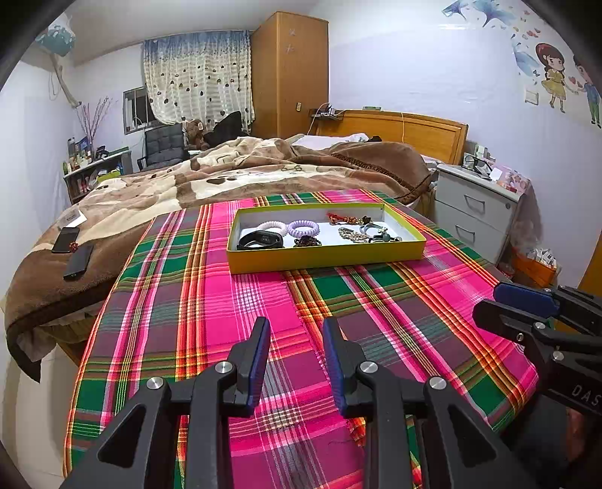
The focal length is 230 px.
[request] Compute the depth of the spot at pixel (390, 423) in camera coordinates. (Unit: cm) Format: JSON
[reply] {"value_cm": 5.1}
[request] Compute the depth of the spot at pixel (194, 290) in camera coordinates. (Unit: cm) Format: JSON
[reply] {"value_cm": 25.9}
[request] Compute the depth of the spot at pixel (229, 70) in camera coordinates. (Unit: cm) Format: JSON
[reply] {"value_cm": 190.4}
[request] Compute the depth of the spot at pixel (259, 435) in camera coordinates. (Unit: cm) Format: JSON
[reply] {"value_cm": 12.9}
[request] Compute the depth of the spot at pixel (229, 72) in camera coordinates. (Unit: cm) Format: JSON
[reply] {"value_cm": 191.5}
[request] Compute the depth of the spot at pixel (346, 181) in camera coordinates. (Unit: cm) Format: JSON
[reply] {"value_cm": 87.0}
